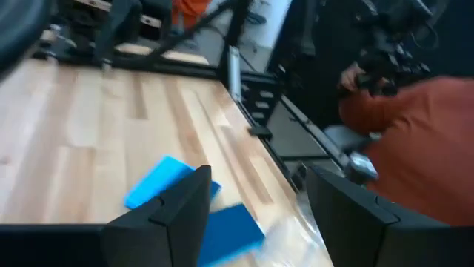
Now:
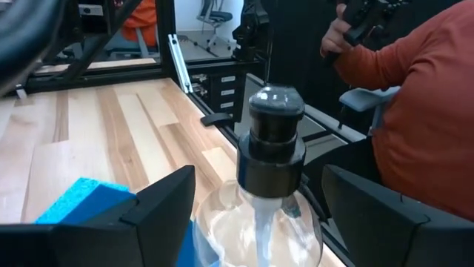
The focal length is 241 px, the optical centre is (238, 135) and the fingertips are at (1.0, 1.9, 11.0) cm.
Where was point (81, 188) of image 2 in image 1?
[169, 164]
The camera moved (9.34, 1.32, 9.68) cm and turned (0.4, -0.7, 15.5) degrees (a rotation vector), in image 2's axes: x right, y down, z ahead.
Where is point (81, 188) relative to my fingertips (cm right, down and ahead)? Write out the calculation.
In image 1: (169, 164)
Lens distortion: small
With the camera's turn undone = (169, 164) rotated by (-0.4, 0.7, -15.5) degrees = (183, 183)
Parallax in x = 183 - 81 = 102 px
Pixels from centre = 183 - 238 = -55 px
Depth = (focal length × move right - pixels from centre × move ahead) / parallax = (241 × 9.34 - (-55) × 9.68) / 102 = (2250.94 - (-532.4)) / 102 = 2783.34 / 102 = 27.3 cm
Right of the camera ≈ -18.1 cm
Down from the camera ≈ 6.1 cm
Offset = (right, down, depth) - fingertips = (-18.1, 6.1, 27.3) - (1.0, 1.9, 11.0) = (-19.1, 4.2, 16.3) cm
Between the fingers? no
